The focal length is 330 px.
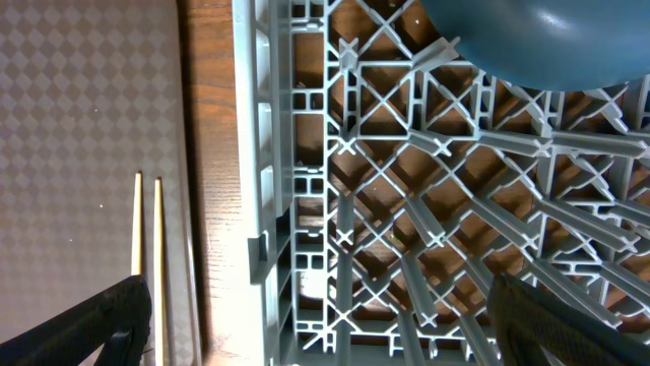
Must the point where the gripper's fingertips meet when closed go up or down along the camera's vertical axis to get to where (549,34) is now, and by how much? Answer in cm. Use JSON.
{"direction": "up", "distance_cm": 10.7}

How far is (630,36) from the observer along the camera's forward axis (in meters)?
0.157

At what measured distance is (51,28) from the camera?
0.274 meters

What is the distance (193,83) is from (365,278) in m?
0.220

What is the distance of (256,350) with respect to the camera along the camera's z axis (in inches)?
8.33

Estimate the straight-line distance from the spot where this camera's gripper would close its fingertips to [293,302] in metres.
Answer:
0.216

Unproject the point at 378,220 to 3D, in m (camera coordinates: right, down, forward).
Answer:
(0.049, 0.034, 0.287)

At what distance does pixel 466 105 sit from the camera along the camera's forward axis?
0.835 feet

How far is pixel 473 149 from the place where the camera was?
252mm

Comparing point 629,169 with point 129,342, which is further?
point 629,169

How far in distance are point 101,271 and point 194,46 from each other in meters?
0.232

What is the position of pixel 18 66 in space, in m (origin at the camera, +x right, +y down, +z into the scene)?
(-0.262, -0.099, 0.283)

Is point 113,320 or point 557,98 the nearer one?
point 113,320

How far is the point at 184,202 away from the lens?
0.966 feet

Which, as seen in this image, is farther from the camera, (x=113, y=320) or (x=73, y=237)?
(x=73, y=237)

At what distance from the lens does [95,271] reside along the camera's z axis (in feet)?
1.043

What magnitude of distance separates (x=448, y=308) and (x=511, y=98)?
18.8 cm

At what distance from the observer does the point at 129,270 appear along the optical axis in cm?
31.5

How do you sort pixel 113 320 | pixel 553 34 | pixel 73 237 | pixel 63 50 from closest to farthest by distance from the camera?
pixel 113 320, pixel 553 34, pixel 63 50, pixel 73 237

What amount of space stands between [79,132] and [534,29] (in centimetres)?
34.7

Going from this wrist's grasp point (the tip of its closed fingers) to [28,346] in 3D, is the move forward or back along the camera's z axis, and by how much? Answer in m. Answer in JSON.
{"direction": "back", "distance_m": 0.039}

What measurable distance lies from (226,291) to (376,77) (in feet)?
0.766

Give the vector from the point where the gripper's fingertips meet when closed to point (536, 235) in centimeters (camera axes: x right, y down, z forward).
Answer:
(12.4, -0.4, 9.3)

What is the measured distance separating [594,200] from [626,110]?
71 mm

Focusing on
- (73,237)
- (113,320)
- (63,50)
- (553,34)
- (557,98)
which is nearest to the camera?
(113,320)

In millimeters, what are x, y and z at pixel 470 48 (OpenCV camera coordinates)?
(84, -75, 185)

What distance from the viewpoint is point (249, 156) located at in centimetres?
18.3
